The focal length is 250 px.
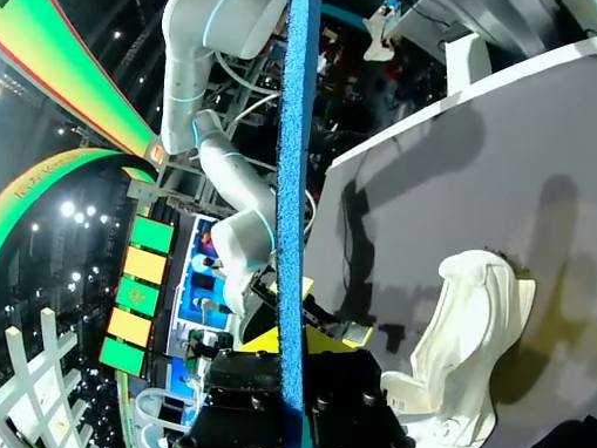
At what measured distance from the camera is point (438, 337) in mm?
223

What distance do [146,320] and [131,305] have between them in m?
0.554

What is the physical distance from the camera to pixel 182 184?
2.058 meters

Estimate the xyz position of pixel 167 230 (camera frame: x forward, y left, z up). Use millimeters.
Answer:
(5748, 3368, -129)

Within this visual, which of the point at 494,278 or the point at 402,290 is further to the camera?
the point at 402,290

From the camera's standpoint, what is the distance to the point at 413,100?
1.684 metres

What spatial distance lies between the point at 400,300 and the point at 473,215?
19.7cm

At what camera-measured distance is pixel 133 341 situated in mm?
4870

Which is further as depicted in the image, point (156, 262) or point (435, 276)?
point (156, 262)

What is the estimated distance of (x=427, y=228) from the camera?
39.2cm

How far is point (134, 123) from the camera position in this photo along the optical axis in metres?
4.302

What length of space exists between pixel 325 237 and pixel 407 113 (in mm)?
1541

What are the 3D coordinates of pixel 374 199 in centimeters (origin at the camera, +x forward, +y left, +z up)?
(60.0, -19.0, 6.1)

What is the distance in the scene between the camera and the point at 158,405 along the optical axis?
3.591 meters

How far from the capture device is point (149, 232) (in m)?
5.586

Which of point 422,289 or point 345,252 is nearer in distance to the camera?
point 422,289

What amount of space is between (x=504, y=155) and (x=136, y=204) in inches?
273.44

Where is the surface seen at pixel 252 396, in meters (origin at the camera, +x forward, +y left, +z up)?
(0.064, 0.015, -0.055)

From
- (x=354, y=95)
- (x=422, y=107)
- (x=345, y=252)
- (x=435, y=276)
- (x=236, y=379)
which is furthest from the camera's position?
(x=354, y=95)

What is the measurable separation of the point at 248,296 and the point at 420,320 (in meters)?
0.276

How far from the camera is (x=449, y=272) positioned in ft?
0.631

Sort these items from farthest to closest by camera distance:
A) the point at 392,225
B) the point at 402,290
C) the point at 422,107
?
the point at 422,107 → the point at 392,225 → the point at 402,290

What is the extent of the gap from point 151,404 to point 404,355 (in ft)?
18.943
